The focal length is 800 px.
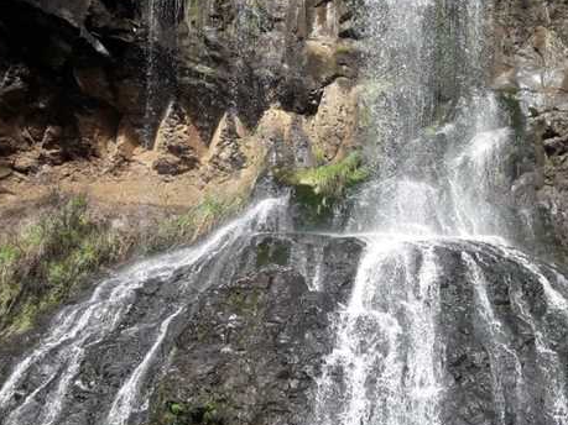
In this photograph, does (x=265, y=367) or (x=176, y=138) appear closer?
(x=265, y=367)

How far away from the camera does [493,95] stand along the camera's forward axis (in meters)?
21.9

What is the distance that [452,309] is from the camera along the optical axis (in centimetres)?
1373

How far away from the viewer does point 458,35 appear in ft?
75.8

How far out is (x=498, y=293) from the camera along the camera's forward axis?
14191 millimetres

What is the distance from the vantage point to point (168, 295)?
15223 millimetres

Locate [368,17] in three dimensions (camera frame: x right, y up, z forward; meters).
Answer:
(2.44, 5.66, 23.04)

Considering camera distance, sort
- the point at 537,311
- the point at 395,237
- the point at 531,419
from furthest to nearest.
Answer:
the point at 395,237 > the point at 537,311 > the point at 531,419

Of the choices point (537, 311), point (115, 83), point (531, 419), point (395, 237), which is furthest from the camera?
point (115, 83)

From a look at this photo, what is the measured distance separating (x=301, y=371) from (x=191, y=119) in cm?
1158

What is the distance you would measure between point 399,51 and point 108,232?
9.97 meters

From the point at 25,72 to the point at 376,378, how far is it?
43.3 feet

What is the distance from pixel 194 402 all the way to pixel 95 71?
12007 mm

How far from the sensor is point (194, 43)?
73.0ft

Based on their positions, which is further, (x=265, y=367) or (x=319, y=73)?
(x=319, y=73)

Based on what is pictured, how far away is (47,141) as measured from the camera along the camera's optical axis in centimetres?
2149

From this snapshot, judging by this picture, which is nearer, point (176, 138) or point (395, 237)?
point (395, 237)

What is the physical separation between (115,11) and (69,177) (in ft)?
14.9

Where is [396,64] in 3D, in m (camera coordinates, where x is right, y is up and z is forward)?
(3.25, 4.26, 22.88)

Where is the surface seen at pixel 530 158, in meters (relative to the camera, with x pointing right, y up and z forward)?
(6.43, 1.40, 20.57)

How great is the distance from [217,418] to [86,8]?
1285 centimetres

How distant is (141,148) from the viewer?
72.9ft

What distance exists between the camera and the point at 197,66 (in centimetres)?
2219
